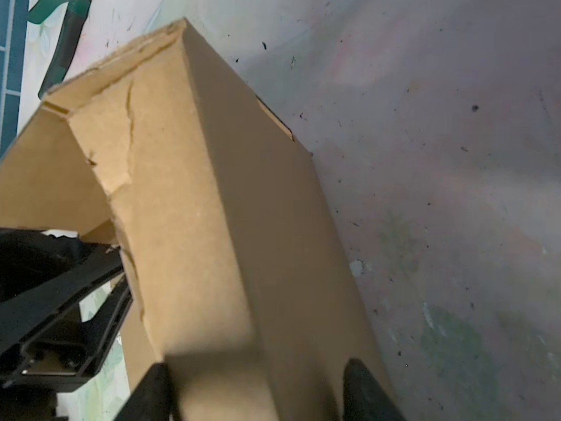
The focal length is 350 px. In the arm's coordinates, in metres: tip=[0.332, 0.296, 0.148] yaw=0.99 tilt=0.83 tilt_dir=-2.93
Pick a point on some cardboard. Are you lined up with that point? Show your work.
Cardboard: at (150, 158)
Spot straight below the gripper: (250, 375)
Offset right in the image ≈ -0.023 m
Offset up in the image ≈ 0.055 m
Image right, in the arm's axes = (cos(yaw), sin(yaw)) = (cos(0.99), sin(0.99)) = (0.549, 0.836)
Image up, in the arm's axes = (-sin(yaw), cos(yaw)) = (-0.836, 0.549)
Move = offset right × image right + offset up × image up = -0.023 × (0.549, 0.836) + 0.055 × (-0.836, 0.549) = (-0.059, 0.011) m
New position = tip + move = (0.332, 0.296) + (-0.059, 0.011) = (0.273, 0.307) m
Length of the move = √((-0.059)² + 0.011²) = 0.060 m
Lined up (within 0.02 m)? 0.060 ≥ 0.02, so no
